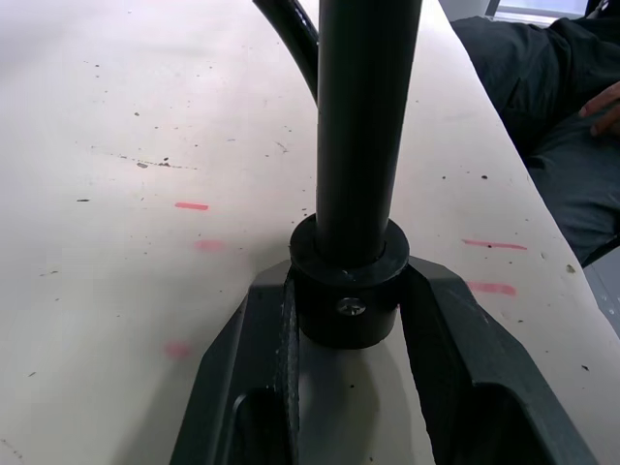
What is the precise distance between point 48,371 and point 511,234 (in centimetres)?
14.0

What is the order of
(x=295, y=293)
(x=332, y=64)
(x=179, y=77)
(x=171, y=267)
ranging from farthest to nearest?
(x=179, y=77) → (x=171, y=267) → (x=295, y=293) → (x=332, y=64)

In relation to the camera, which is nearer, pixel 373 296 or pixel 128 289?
pixel 373 296

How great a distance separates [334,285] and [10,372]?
0.258ft

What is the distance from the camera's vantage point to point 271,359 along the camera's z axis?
61 millimetres

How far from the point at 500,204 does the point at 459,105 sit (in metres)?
0.075

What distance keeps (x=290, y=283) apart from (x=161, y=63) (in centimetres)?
17.0

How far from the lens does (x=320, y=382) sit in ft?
0.301

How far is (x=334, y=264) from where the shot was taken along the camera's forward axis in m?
0.083

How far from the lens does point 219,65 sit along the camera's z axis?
200 millimetres

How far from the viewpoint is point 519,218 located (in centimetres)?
13.6

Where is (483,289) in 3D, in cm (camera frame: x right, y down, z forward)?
(5.1, 1.7, 11.3)

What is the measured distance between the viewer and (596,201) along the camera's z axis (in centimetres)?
54.6

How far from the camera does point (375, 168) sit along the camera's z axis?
0.071 metres

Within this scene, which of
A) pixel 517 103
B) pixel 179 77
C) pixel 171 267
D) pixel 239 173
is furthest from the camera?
pixel 517 103

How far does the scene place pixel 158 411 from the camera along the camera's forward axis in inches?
3.30

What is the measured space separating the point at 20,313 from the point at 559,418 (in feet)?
0.394

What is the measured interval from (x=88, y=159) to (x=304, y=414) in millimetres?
121

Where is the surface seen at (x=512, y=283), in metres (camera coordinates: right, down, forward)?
(0.061, 0.015, 0.115)

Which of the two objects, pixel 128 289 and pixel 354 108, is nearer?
pixel 354 108

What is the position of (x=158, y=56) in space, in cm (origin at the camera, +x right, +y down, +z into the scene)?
(-8.2, -9.5, 20.3)

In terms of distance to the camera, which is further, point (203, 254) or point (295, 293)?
point (203, 254)

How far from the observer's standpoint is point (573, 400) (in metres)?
0.090
